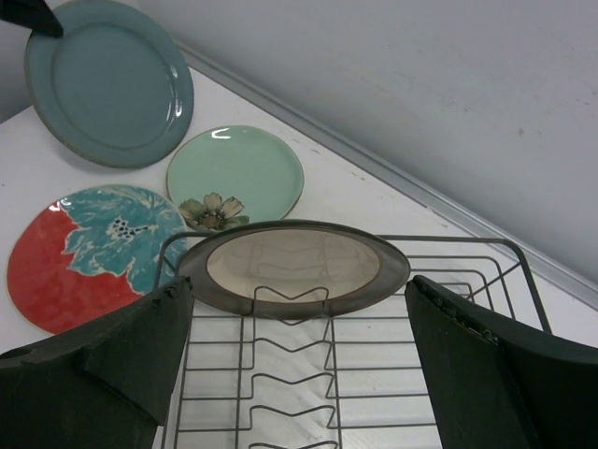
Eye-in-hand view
From the camera's point of view, which is nearer: point [225, 149] or the cream plate at pixel [294, 267]? the cream plate at pixel [294, 267]
From the camera's point of view, which is nearer: point [570, 152] or point [249, 111]? point [570, 152]
From the camera's point of view, which is nearer: point [445, 170] or point [578, 41]? point [578, 41]
